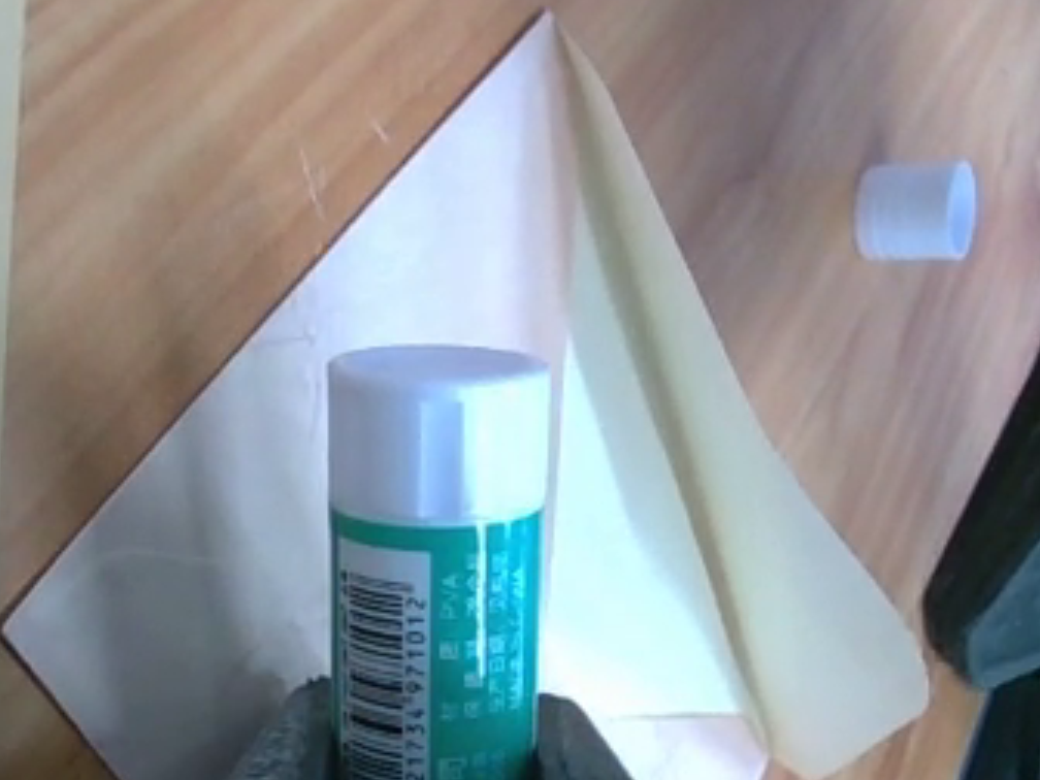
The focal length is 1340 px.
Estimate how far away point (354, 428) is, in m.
0.111
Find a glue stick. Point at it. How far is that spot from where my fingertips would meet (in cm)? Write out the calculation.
Where the fingertips would meet: pixel (438, 720), depth ≈ 14.9 cm
Glue stick: pixel (441, 413), depth ≈ 10.8 cm
Forward = object depth - fingertip depth = 10.8 - 14.9 = -4.1 cm
Right of the fingertips ≈ 0.1 cm
Down from the fingertips ≈ -3.0 cm
Distance = √(forward² + right² + down²) = √((-4.1)² + 0.1² + (-3.0)²) = 5.1 cm
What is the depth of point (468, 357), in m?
0.115
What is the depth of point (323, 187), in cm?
14.6
